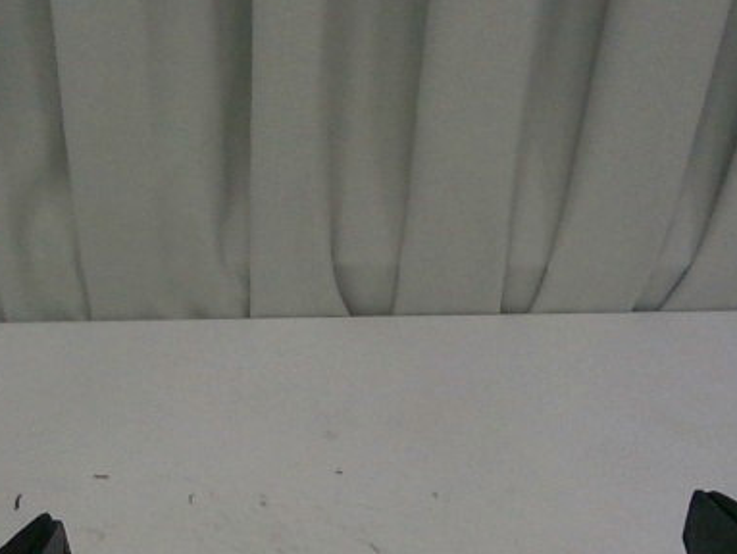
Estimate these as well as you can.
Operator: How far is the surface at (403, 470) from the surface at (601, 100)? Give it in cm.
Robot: ~30.7 centimetres
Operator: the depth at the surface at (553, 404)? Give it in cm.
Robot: Approximately 59.9 centimetres.
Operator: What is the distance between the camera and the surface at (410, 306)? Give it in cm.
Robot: The depth is 64.5 centimetres.
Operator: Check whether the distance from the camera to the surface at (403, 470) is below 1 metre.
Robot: yes
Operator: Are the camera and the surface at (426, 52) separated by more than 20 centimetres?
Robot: yes
